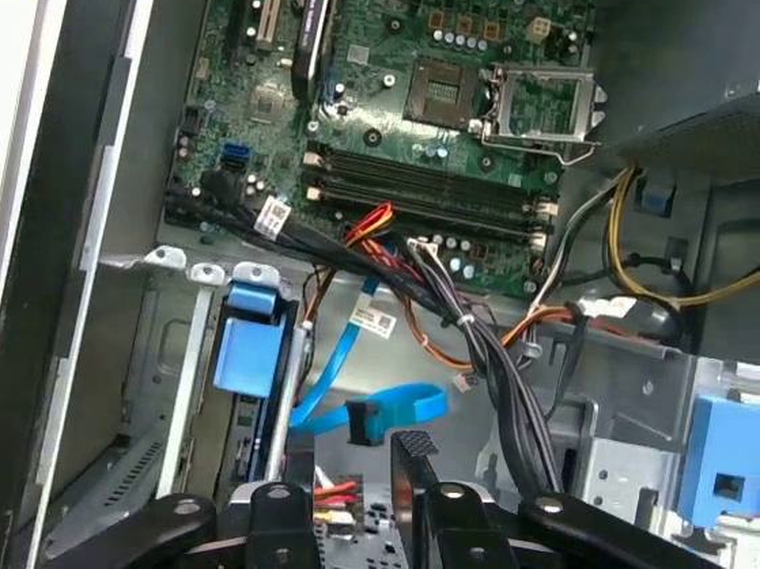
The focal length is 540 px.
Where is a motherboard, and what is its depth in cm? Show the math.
Pixel: (393, 60)
Endpoints: (206, 21), (602, 118)
Span in pixels = sqrt((602 - 206)^2 + (118 - 21)^2) = 408 px
Physical span: about 25.0 cm
Distance from the camera = focal length * physical span / span in pixels = 540 * 25.0 / 408 = 33.1 cm
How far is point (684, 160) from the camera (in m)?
0.301
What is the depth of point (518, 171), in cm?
34.4
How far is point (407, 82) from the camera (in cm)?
34.3
